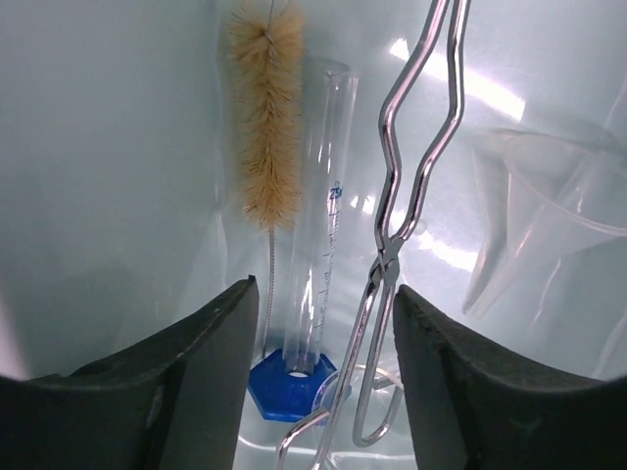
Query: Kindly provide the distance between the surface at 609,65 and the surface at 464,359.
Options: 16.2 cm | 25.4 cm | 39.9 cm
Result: 16.2 cm
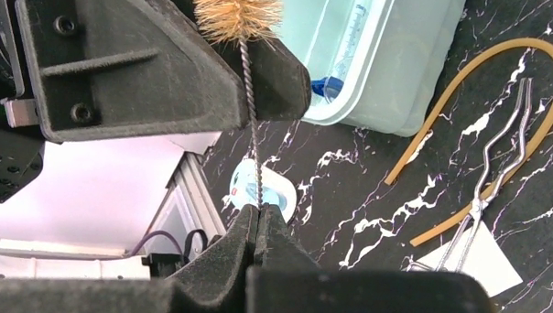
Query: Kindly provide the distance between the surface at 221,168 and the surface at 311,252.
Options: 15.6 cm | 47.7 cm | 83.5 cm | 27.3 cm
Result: 27.3 cm
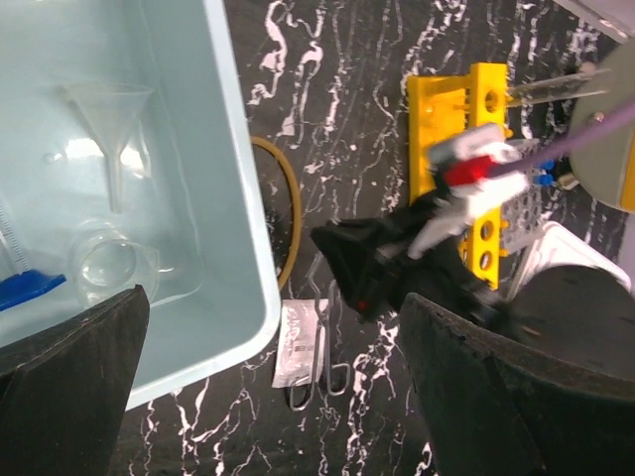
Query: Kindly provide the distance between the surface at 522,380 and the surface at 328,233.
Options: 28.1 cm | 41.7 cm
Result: 28.1 cm
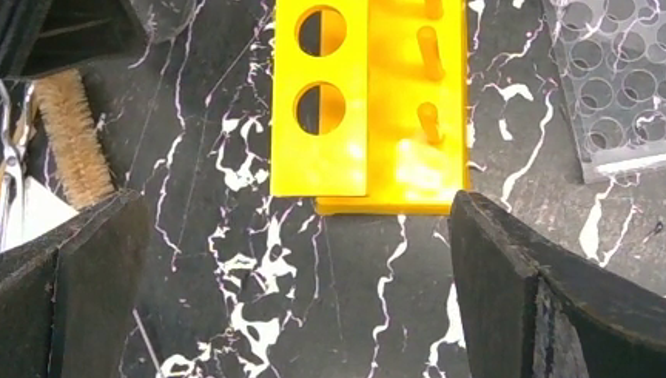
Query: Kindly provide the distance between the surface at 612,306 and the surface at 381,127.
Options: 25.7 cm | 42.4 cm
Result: 25.7 cm
